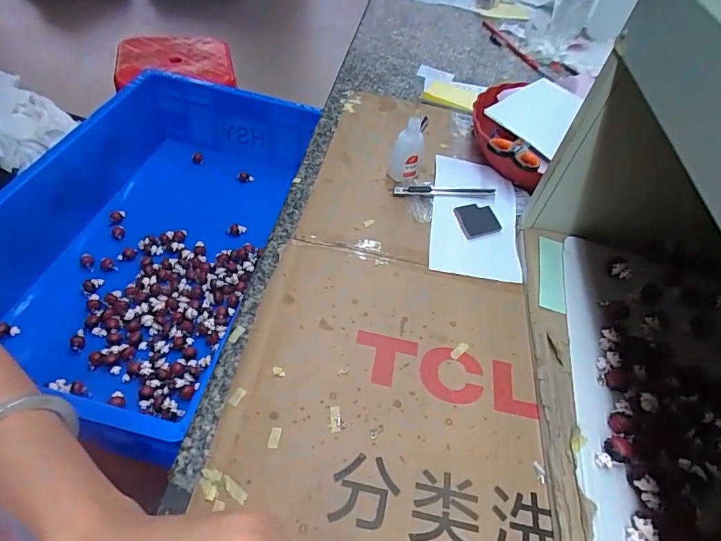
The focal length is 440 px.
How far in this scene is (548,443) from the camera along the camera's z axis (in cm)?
35.4

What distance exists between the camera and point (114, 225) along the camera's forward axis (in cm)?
80.2

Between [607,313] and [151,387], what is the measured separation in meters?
0.570

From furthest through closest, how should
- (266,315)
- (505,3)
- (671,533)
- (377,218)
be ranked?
(505,3)
(377,218)
(266,315)
(671,533)

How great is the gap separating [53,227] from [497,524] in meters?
0.931

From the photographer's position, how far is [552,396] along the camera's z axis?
38.0 centimetres

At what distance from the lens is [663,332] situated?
1.409ft

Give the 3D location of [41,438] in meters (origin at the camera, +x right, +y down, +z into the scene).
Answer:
(-0.185, 0.097, 0.254)

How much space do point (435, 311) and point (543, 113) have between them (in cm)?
44.5

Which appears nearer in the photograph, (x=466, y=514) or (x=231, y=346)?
(x=466, y=514)

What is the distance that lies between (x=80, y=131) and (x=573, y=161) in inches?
33.69

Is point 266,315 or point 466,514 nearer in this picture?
point 466,514

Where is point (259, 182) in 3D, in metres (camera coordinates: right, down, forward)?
(-0.241, -0.210, 1.048)

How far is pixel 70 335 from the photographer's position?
2.112 feet

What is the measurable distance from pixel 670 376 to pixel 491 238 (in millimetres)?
219

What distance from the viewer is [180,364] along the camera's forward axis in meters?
0.631

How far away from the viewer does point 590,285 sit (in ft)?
1.511

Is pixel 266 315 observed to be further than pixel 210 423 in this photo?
Yes

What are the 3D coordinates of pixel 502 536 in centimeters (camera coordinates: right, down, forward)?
(10.3, 19.4, 31.9)

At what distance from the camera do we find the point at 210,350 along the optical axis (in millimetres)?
653

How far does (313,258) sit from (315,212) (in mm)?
73

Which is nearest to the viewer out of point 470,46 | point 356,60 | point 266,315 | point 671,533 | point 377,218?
point 671,533

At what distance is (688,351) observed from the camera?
16.56 inches
